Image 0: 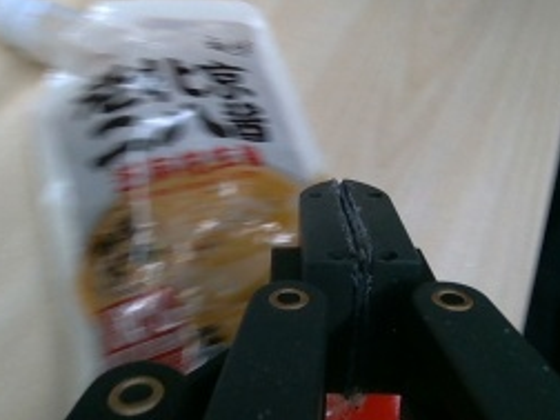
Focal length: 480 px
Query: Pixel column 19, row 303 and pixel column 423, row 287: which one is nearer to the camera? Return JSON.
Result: {"estimate": "pixel column 423, row 287"}
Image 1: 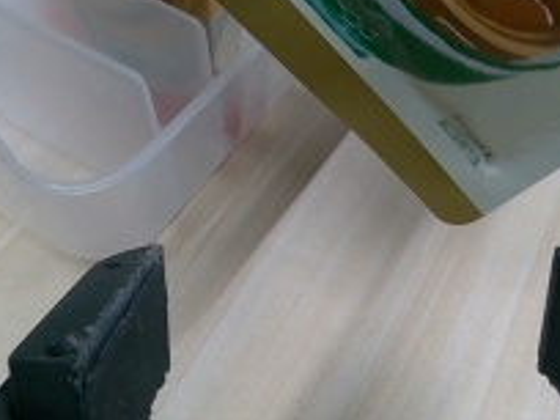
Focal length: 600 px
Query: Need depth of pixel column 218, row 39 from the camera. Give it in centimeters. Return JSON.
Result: {"estimate_cm": 18.2}
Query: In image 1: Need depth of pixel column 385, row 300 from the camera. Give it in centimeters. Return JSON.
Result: {"estimate_cm": 19.0}
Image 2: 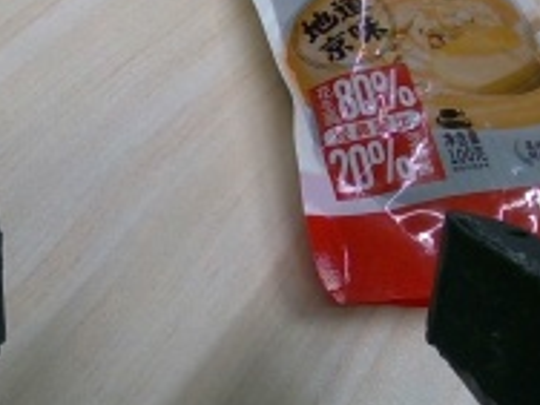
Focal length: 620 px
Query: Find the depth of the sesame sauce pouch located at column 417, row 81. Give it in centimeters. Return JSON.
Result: {"estimate_cm": 14.9}
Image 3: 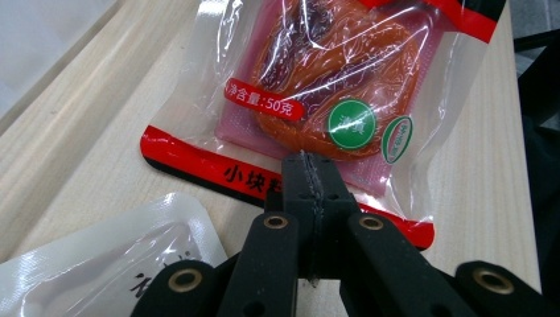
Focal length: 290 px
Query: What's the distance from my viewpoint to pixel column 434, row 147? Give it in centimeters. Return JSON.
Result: {"estimate_cm": 13.2}
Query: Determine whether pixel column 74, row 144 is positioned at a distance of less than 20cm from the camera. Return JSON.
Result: {"estimate": true}
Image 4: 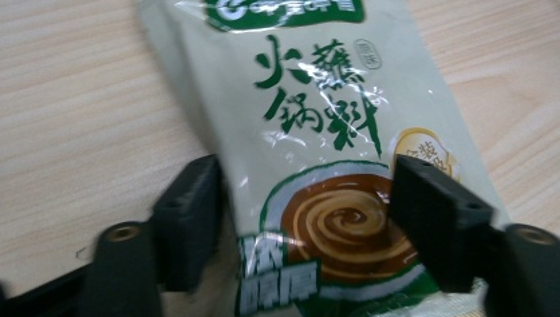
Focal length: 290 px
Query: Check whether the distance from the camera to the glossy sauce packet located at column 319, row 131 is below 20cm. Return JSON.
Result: {"estimate": true}
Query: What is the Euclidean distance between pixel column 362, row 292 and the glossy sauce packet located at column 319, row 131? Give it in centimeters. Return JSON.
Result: {"estimate_cm": 5.7}
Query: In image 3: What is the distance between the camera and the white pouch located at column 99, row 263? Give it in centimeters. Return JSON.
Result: {"estimate_cm": 8.3}
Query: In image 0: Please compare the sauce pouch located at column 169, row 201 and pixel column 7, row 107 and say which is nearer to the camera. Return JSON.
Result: {"estimate": "sauce pouch located at column 169, row 201"}
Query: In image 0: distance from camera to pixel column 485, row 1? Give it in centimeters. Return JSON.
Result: {"estimate_cm": 23.2}
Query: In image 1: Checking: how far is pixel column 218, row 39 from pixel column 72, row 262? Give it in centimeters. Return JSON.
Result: {"estimate_cm": 8.4}
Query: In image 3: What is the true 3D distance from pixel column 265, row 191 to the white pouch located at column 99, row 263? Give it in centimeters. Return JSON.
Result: {"estimate_cm": 5.6}
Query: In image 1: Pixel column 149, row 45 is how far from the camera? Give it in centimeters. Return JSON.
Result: {"estimate_cm": 18.4}
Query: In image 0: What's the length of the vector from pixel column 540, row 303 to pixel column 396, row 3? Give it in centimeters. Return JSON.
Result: {"estimate_cm": 15.4}
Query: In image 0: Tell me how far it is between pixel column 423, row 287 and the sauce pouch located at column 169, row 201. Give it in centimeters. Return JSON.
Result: {"estimate_cm": 8.5}
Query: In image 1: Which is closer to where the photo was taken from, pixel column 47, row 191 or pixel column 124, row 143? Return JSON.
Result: {"estimate": "pixel column 47, row 191"}
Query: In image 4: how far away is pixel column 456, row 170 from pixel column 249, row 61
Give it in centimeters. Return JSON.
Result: {"estimate_cm": 9.5}
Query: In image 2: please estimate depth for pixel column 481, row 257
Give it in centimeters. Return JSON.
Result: {"estimate_cm": 8.9}
